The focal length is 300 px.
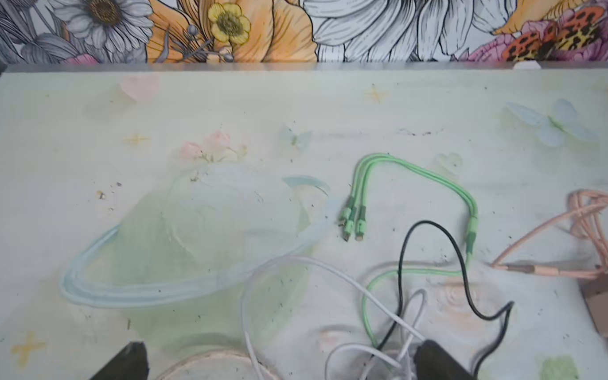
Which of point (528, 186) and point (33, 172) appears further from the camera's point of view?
point (528, 186)

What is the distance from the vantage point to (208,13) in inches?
16.27

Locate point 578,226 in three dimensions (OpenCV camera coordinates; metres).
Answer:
(0.301, 0.038, 0.354)

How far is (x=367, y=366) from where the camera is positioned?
25.2 cm

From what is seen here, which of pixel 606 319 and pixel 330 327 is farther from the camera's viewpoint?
pixel 606 319

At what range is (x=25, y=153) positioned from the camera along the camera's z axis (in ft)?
1.057

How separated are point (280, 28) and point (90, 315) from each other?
411 mm

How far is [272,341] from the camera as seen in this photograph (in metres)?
0.255

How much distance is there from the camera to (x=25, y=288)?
25.0 cm

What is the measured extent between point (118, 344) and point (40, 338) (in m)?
0.065

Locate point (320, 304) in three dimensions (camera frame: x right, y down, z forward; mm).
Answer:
(14, 98, 276)

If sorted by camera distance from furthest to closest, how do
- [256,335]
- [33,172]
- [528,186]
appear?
[528,186] → [33,172] → [256,335]

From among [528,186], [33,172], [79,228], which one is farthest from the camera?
[528,186]

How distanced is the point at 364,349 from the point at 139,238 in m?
0.231

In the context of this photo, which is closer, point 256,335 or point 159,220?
point 256,335

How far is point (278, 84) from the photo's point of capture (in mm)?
430

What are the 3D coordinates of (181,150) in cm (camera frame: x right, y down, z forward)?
(-14.9, -4.4, 34.9)

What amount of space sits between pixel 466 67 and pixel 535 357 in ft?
1.352

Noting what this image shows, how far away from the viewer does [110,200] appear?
305 mm

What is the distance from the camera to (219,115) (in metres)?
0.386

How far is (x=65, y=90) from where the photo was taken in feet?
1.249

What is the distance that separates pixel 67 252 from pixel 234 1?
13.91 inches
